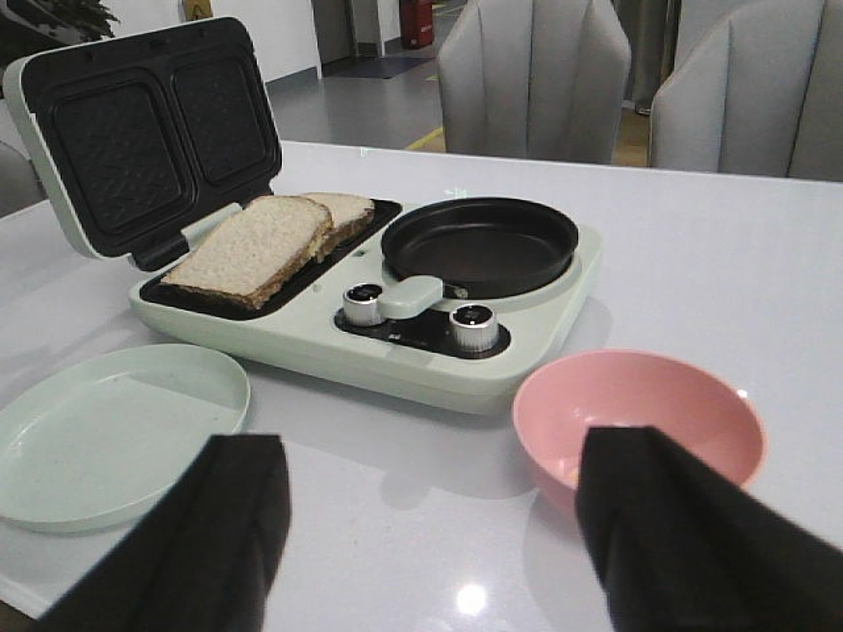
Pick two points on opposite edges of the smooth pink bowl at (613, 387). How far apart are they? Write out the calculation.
Actual size ≈ 12.9 cm
Edges: (517, 429), (753, 411)
Size in the image = √((753 − 517)² + (429 − 411)²) = 237 px
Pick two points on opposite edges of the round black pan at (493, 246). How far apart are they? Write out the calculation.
Actual size ≈ 15.7 cm
Edges: (382, 248), (574, 248)
Size in the image = 574 − 382 = 192 px
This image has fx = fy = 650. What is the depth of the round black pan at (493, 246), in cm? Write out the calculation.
Depth = focal length × actual size / size in the image = 650 × 15.7 / 192 = 53.2 cm
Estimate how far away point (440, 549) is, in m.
0.367
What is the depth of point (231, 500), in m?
0.083
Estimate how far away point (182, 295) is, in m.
0.530
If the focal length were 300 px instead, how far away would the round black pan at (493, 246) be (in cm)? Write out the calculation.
Depth = focal length × actual size / size in the image = 300 × 15.7 / 192 = 24.5 cm
